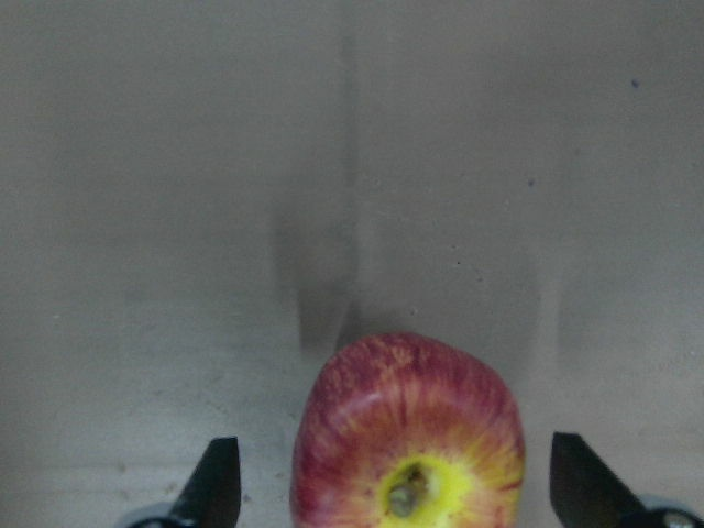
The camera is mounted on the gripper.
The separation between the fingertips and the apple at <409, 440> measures 1.5 inches.
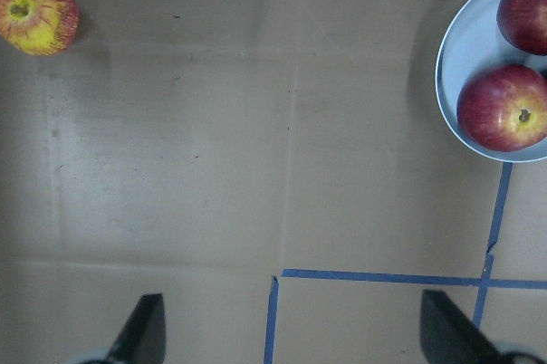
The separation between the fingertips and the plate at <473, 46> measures 13.9 inches.
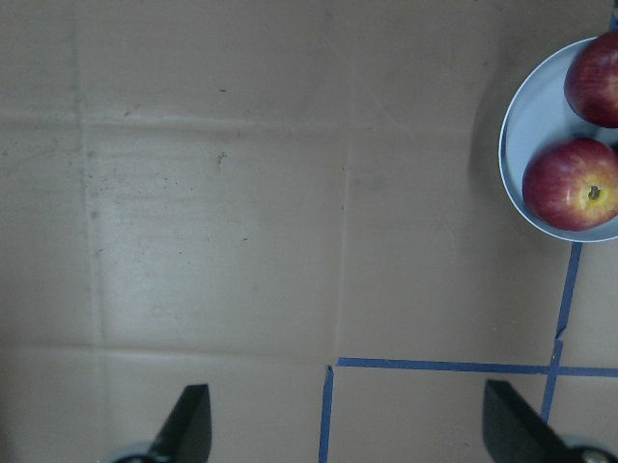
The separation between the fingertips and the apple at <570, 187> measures 11.6 inches.
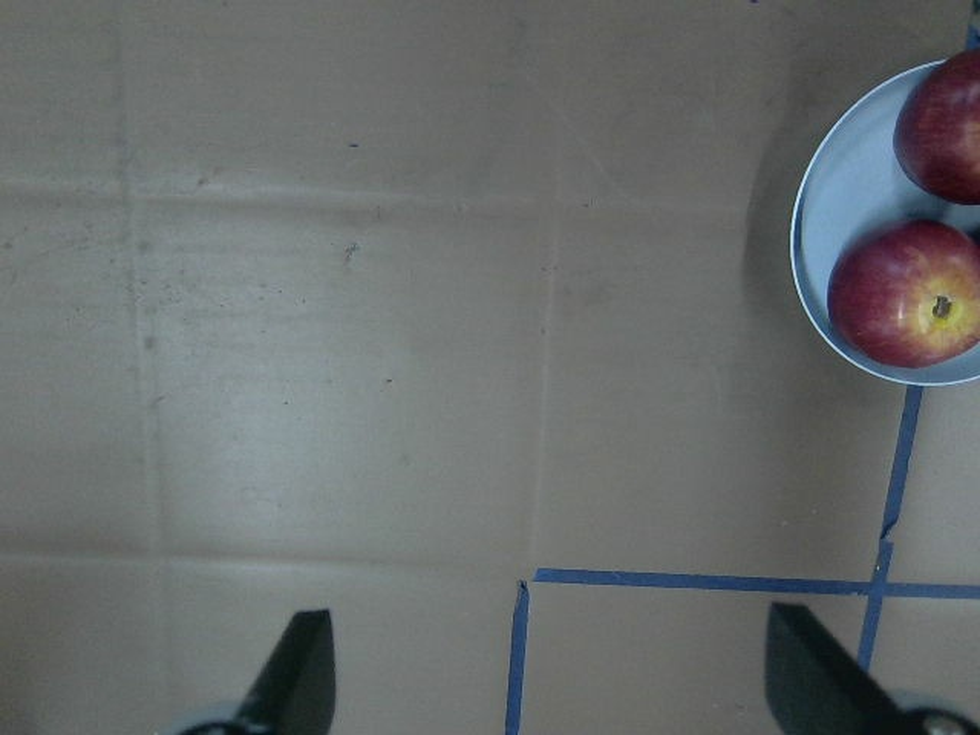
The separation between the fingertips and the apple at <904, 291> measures 11.6 inches.
